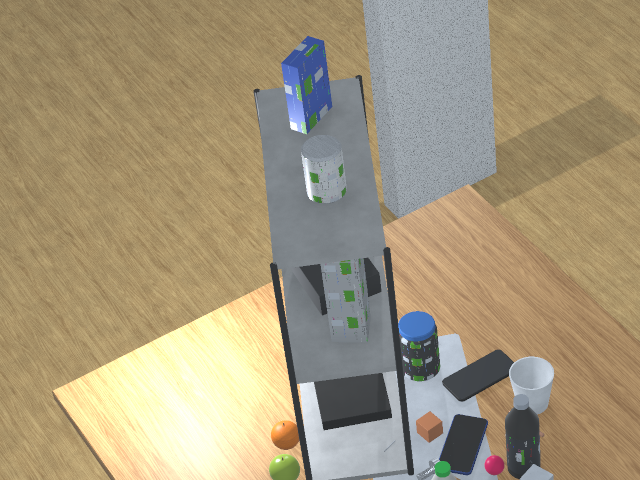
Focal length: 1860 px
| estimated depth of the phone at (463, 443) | 3.76 m |
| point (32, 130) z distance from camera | 5.76 m |
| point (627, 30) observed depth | 5.81 m |
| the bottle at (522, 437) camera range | 3.60 m |
